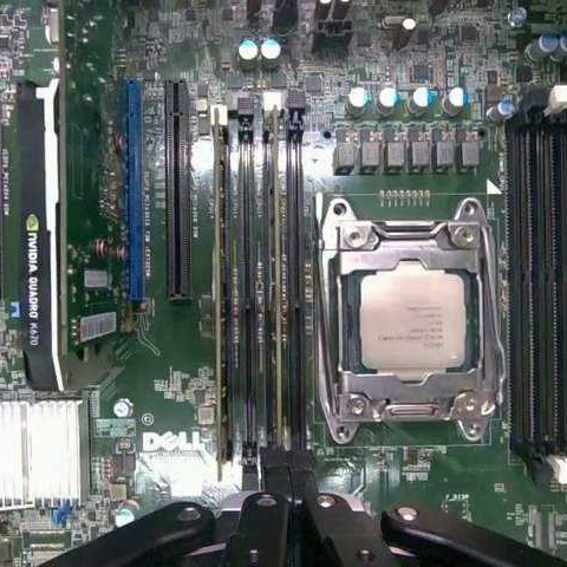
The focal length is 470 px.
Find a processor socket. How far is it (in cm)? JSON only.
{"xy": [415, 319], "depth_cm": 19.1}
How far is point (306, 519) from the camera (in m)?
0.113
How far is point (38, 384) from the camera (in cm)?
13.3
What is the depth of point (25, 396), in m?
0.198
